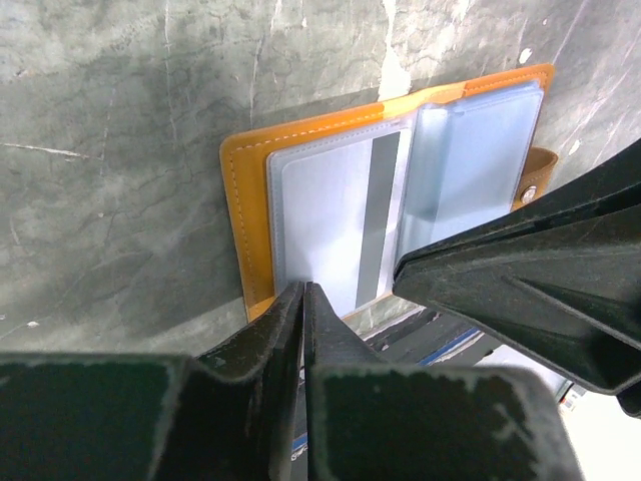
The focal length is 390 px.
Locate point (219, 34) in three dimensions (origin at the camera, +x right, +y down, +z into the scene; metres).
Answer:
(-0.026, -0.054, 0.100)

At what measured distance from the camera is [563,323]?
131mm

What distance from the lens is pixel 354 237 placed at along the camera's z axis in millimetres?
160

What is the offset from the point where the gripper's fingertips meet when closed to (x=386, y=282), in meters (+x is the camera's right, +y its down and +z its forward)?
(0.031, 0.000, 0.042)

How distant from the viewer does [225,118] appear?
11.2 centimetres

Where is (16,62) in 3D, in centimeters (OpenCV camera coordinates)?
(-6.3, -3.8, 8.1)

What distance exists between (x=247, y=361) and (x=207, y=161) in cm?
6.4

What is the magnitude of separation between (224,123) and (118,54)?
0.103ft

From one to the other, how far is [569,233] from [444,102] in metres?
0.068

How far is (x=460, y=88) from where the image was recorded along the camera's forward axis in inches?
6.07

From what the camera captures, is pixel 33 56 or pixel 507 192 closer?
pixel 33 56

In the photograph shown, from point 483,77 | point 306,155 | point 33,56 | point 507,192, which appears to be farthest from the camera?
point 507,192

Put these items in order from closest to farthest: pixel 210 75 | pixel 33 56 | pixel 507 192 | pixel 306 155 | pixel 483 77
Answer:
pixel 33 56 → pixel 210 75 → pixel 306 155 → pixel 483 77 → pixel 507 192

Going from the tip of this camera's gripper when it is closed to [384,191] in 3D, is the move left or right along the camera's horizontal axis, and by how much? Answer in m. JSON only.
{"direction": "right", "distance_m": 0.024}

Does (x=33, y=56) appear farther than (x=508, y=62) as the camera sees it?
No

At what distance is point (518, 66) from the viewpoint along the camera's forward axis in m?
0.176

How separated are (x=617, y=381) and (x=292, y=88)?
140 millimetres

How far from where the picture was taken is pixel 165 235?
12.0 centimetres

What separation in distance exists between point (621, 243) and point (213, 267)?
0.121 m

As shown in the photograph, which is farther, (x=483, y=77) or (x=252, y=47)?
(x=483, y=77)

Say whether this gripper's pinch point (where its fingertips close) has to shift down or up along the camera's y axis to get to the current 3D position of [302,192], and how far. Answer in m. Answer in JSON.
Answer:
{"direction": "up", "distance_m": 0.036}

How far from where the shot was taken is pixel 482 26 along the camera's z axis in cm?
15.1

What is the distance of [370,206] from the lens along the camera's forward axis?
6.15 inches

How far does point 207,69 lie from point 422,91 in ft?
0.271

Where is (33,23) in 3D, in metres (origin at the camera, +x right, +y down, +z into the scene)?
(-0.058, -0.045, 0.079)

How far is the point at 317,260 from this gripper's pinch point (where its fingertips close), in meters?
0.013

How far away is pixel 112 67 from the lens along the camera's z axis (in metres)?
0.090
